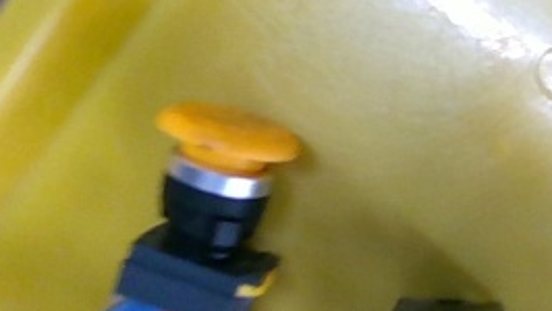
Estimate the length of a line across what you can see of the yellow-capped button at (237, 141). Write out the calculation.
Actual size ≈ 3.7 cm
Endpoints: (157, 125), (297, 153)
Size in pixels = sqrt((297 - 157)^2 + (153 - 125)^2) = 143 px
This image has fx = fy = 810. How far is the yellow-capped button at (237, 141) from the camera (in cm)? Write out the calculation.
Distance from the camera = focal length * actual size / size in pixels = 810 * 3.7 / 143 = 21.0 cm
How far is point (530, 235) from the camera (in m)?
0.226
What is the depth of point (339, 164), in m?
0.233
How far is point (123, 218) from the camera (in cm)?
24.2
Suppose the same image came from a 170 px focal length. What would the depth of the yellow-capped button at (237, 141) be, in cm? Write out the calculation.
Distance from the camera = focal length * actual size / size in pixels = 170 * 3.7 / 143 = 4.4 cm
